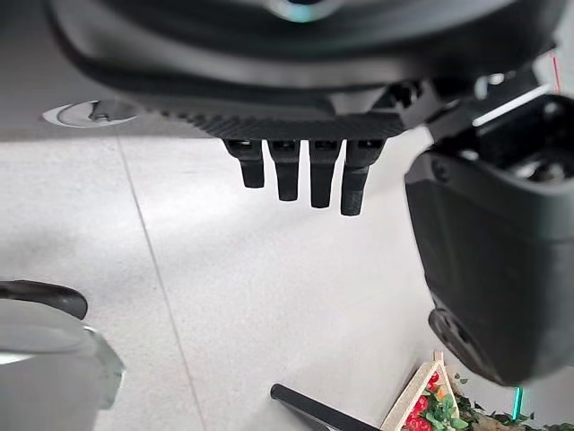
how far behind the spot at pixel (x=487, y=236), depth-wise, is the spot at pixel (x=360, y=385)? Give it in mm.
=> approx. 918 mm
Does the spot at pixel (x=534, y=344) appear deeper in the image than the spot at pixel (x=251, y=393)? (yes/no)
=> no
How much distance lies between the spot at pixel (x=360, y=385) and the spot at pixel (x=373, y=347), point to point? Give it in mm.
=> approx. 147 mm
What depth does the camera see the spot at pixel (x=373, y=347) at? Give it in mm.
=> approx. 1067 mm
